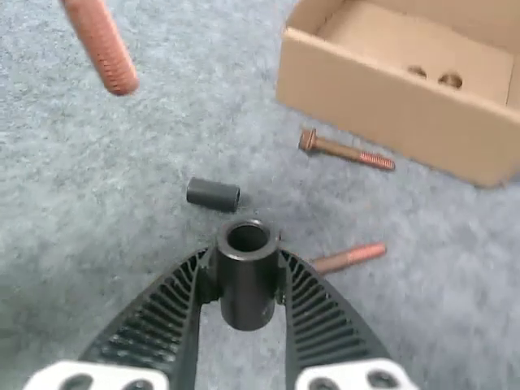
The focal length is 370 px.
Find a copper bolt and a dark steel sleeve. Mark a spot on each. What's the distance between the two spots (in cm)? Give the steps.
Copper bolt: pixel (311, 142), depth ≈ 27.6 cm
Dark steel sleeve: pixel (214, 195), depth ≈ 24.8 cm
Gap in the image plane ≈ 8.0 cm
Depth gap = 27.6 - 24.8 = 2.8 cm
Total distance = √(gap in the image plane² + depth gap²) = √(8.0² + 2.8²) = 8.5 cm
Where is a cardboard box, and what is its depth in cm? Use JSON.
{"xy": [358, 71], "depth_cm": 25.2}
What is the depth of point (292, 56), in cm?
27.0
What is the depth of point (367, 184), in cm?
28.0
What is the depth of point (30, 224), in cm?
24.3
